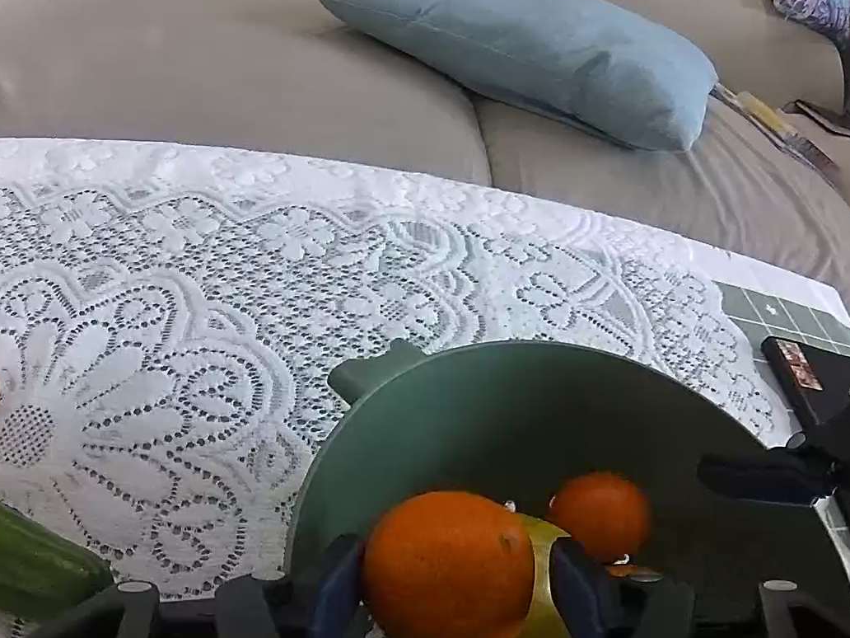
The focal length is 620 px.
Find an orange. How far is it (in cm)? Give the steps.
Position in the image: (450, 560)
Opposite edges: (363, 574), (534, 582)
Size in the image = sqrt((534 - 363)**2 + (582 - 574)**2) = 171 px
Physical size ~ 3.9 cm
Depth = focal length * physical size / size in the image = 620 * 3.9 / 171 = 14.1 cm
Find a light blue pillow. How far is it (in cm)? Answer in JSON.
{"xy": [551, 49], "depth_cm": 56.0}
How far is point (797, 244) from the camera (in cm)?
64.6
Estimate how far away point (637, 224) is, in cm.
51.4
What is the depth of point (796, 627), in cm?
8.2
